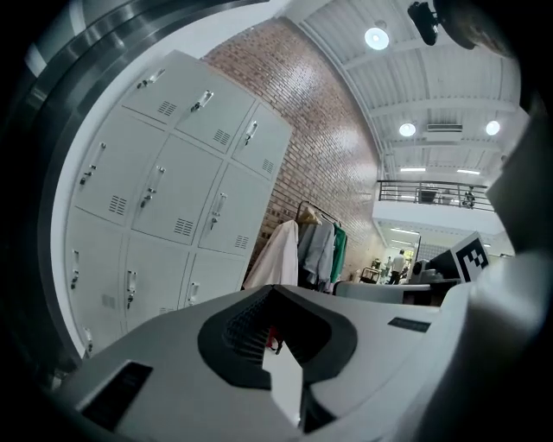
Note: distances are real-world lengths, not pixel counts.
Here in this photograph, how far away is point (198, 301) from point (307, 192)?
1.511 meters

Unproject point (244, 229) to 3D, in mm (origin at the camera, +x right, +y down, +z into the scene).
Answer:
(-161, 51, 659)

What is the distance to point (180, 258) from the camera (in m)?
0.479

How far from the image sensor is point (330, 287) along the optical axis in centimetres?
157.5

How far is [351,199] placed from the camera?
98.79 inches

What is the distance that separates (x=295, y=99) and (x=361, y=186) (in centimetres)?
259.5

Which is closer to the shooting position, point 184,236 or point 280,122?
point 184,236

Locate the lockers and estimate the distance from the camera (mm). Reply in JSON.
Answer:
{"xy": [172, 190], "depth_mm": 437}

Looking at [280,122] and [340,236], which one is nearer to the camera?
[280,122]

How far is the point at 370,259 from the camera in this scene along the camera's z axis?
4640 mm

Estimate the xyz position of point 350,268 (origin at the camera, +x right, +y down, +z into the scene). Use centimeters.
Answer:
(201.5, 133.7, 308.9)

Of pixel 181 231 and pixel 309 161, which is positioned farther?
pixel 309 161

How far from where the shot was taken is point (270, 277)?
0.984 metres

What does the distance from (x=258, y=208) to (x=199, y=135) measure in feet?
1.512

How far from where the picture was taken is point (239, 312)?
0.207 ft

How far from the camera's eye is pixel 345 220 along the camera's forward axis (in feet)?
7.882

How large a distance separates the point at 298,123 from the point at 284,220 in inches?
47.11

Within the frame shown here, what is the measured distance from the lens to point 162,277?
43.1 cm
